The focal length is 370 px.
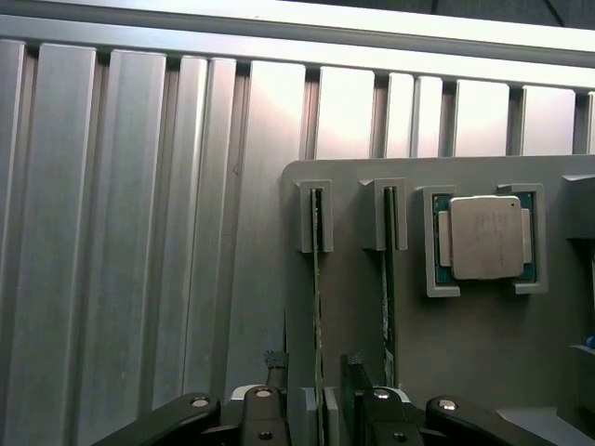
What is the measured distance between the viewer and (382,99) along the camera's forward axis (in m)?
0.214

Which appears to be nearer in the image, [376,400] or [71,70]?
[376,400]

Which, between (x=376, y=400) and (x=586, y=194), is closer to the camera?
(x=376, y=400)

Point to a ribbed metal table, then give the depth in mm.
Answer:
(112, 233), 206 mm

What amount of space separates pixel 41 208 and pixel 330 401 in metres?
0.190

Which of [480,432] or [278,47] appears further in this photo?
[278,47]

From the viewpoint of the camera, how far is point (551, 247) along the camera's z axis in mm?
203

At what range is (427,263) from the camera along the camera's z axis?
19.0 centimetres

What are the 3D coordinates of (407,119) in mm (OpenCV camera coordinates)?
(64, -63, 212)

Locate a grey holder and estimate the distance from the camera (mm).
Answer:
[465,353], 201 mm

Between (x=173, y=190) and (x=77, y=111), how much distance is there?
71mm

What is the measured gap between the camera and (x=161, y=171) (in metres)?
0.208

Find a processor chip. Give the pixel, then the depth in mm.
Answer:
[485,237], 188 mm

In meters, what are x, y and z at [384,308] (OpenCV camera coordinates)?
(0.046, 0.043, 0.193)

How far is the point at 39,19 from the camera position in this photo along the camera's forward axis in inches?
8.15

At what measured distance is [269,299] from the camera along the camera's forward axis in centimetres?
20.6

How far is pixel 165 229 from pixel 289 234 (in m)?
0.071

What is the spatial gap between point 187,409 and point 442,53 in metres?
0.224

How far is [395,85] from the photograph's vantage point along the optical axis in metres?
0.212

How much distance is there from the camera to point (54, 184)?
0.205m
